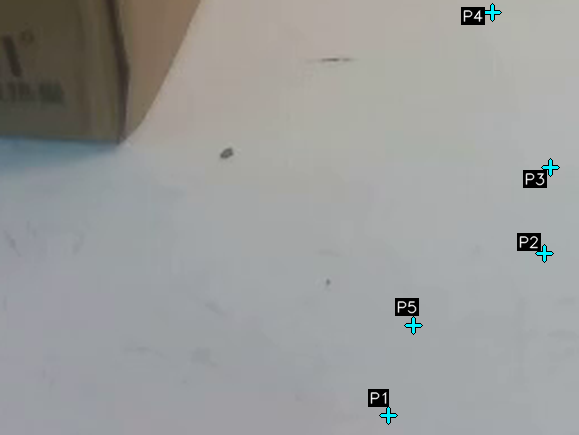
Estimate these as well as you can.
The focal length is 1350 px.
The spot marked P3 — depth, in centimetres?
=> 32.7 cm
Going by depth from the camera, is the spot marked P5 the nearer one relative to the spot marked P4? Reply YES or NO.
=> YES
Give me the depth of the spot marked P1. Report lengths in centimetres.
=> 27.7 cm
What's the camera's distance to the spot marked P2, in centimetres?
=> 30.8 cm
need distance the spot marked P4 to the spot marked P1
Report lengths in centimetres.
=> 14.2 cm
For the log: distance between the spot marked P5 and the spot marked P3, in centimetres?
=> 6.0 cm
